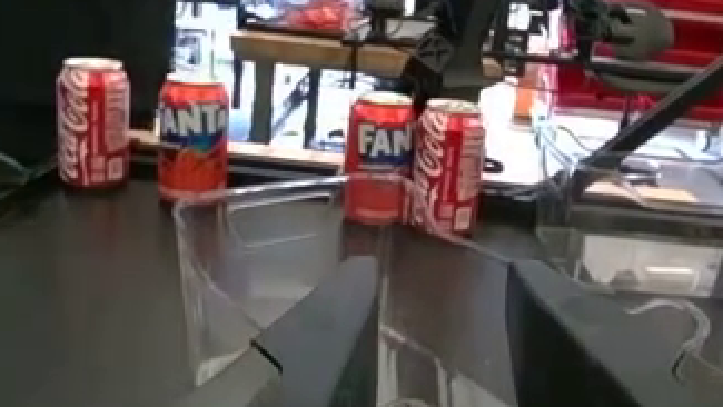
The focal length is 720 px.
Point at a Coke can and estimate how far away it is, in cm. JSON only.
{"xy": [448, 165], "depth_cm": 67.4}
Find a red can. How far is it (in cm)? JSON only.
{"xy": [92, 85], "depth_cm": 69.4}
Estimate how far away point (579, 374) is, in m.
0.076
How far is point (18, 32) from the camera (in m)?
1.089
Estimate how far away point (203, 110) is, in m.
0.680
